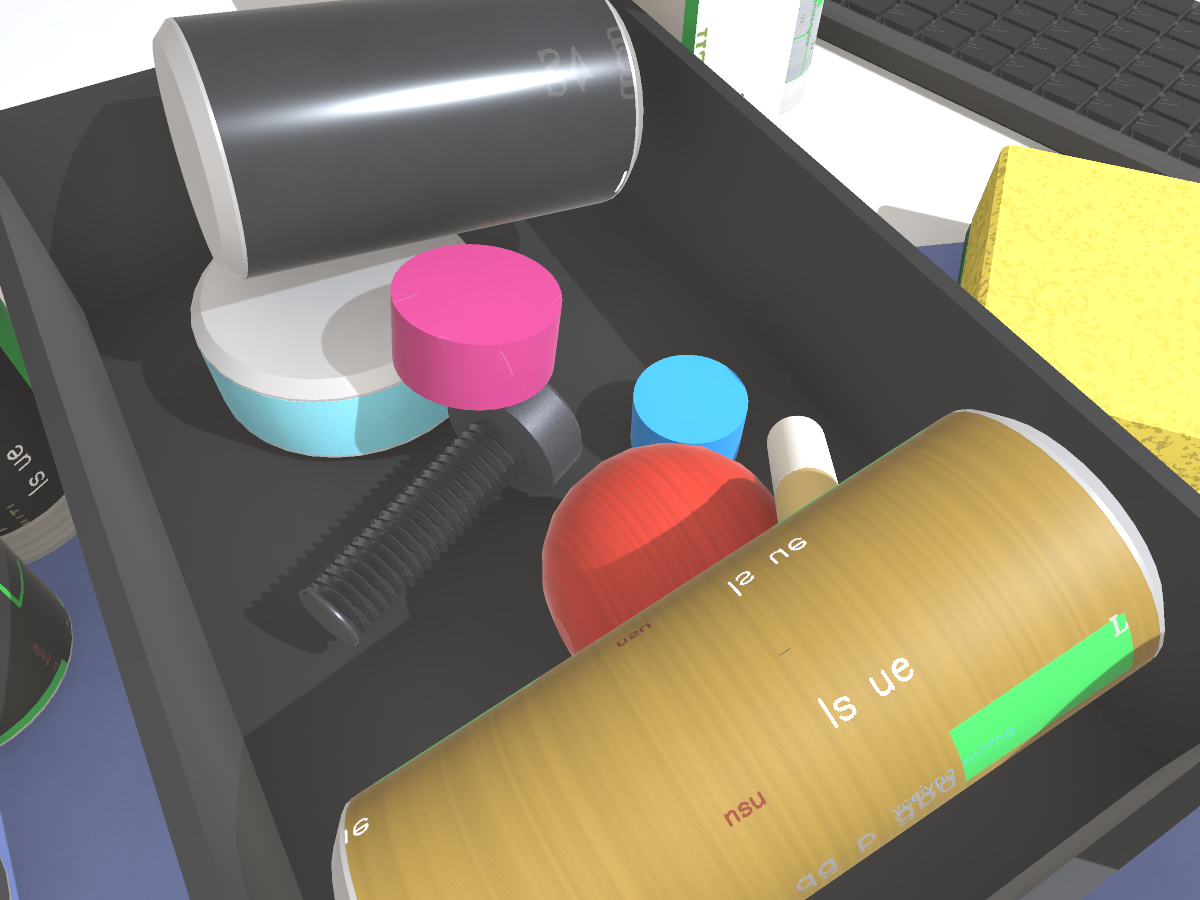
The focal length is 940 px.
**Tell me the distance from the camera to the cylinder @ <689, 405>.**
about 10.7 in

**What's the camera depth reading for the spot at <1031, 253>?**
about 11.3 in

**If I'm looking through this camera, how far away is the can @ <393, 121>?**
about 9.3 in

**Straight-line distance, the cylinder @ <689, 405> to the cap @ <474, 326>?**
about 2.8 in

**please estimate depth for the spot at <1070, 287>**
about 11.0 in

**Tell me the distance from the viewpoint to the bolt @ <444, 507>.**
about 9.6 in

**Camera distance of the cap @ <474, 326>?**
about 9.2 in

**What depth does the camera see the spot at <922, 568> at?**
about 5.6 in

